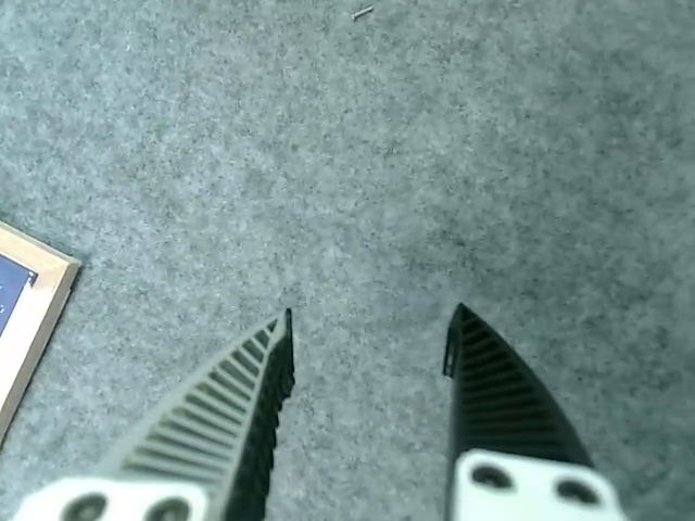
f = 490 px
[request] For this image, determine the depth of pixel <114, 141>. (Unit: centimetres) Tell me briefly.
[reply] 19.0 cm or so.
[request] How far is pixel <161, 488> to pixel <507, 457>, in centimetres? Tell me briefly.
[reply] Around 5.3 cm, point to point.
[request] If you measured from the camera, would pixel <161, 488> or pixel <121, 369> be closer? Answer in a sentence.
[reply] Pixel <161, 488> is closest.
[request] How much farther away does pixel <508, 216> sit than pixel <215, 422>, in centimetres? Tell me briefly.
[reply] Roughly 8.9 cm.
